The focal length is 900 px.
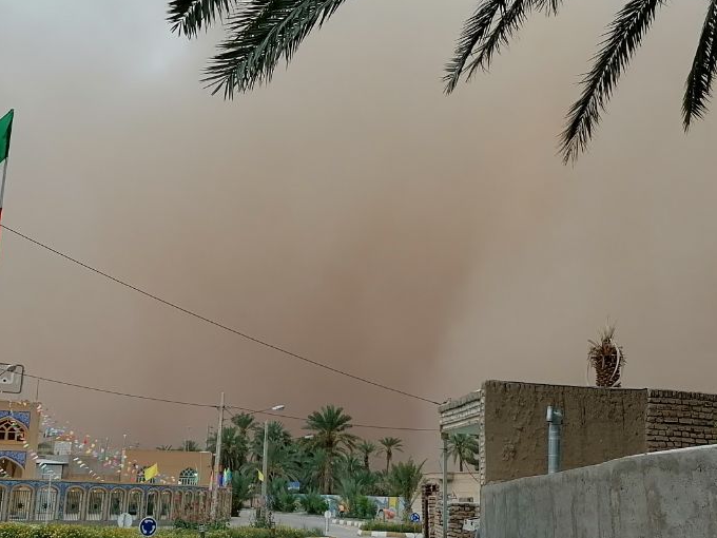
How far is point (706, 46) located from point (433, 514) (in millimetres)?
23700

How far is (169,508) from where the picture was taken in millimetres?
51539

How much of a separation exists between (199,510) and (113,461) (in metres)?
12.0

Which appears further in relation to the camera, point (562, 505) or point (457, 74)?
point (457, 74)

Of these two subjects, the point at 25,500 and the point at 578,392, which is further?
the point at 25,500

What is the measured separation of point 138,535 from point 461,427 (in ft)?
55.2

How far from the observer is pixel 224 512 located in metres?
54.5

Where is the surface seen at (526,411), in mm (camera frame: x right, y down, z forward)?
(3562, 3045, 19052)

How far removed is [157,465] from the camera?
256 feet

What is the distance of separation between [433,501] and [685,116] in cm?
2313

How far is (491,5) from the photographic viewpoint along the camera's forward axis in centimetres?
1295

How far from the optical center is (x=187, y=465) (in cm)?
7854

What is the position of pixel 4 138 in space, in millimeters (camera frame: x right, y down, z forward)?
(-6324, -2318, 15876)

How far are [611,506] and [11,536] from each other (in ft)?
87.1

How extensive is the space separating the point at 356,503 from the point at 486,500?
5970 cm

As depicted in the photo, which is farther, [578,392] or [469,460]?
[469,460]

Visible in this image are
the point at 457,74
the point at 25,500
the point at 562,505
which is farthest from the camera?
the point at 25,500

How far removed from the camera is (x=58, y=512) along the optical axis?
144 feet

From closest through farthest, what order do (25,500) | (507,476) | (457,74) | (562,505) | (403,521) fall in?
(562,505) → (457,74) → (507,476) → (25,500) → (403,521)

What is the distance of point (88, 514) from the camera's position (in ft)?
153

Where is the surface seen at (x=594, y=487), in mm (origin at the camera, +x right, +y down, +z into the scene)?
(1671, 1558, 6371)

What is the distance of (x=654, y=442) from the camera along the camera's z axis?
18.9 metres

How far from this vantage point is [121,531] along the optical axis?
32.5 m
